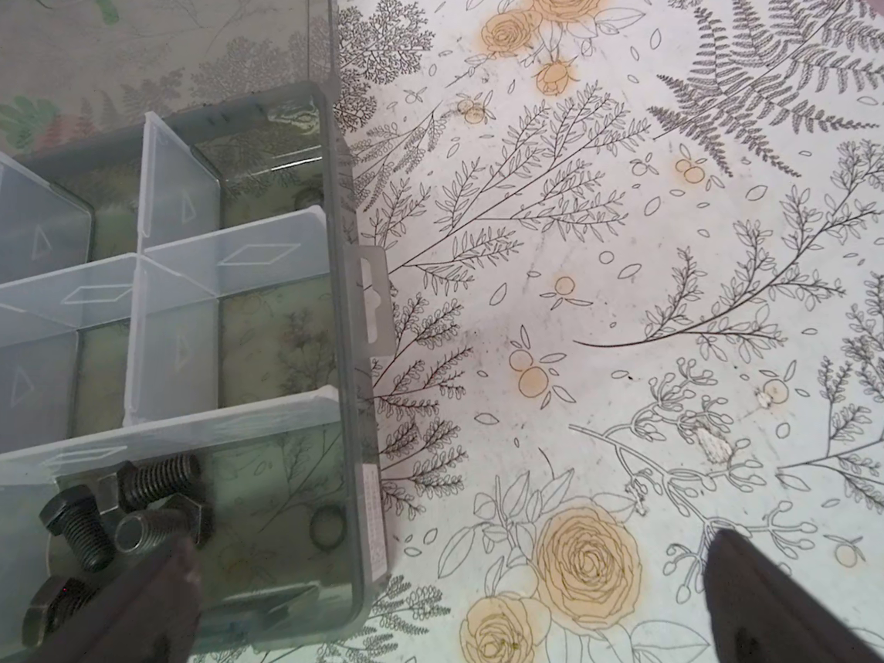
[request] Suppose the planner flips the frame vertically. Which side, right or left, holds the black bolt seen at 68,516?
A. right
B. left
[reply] B. left
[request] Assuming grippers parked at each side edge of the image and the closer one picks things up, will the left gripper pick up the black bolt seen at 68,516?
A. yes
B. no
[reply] A. yes
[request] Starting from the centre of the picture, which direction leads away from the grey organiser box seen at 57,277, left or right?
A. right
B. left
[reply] A. right
